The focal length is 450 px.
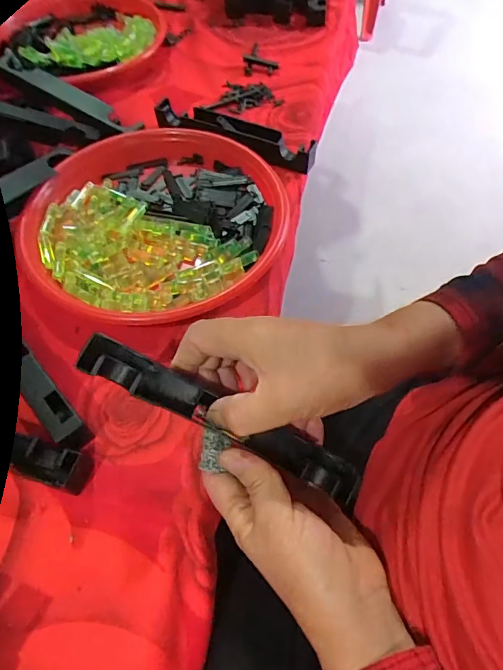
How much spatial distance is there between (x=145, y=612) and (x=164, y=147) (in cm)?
44.1

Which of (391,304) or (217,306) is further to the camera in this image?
(391,304)

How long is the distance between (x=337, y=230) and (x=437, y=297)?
3.079 ft

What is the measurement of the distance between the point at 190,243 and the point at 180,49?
1.156 feet

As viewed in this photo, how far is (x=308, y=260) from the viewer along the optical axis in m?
1.08

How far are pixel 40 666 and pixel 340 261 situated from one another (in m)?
0.96

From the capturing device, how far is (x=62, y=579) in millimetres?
311

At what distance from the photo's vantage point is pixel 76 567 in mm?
315

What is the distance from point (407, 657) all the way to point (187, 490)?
0.556 feet

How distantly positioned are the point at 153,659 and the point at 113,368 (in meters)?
0.19

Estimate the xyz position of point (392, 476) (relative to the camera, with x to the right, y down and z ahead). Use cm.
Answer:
(10.0, 10.1, 32.4)

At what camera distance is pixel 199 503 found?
33.0cm

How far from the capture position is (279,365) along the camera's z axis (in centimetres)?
26.0

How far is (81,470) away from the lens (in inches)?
13.27

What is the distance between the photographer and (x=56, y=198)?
49.1 centimetres

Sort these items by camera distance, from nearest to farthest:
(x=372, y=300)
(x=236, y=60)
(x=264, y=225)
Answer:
(x=264, y=225) < (x=236, y=60) < (x=372, y=300)

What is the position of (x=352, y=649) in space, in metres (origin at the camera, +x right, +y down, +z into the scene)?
(0.053, 0.166, 0.240)

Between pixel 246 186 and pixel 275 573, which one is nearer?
pixel 275 573

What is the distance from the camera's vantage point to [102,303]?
400 mm

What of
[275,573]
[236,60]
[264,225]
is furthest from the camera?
[236,60]

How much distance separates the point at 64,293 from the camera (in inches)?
15.55

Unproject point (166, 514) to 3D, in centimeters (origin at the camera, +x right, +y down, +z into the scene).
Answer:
(-6.1, 13.0, 32.8)

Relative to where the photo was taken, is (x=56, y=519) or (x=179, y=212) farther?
(x=179, y=212)
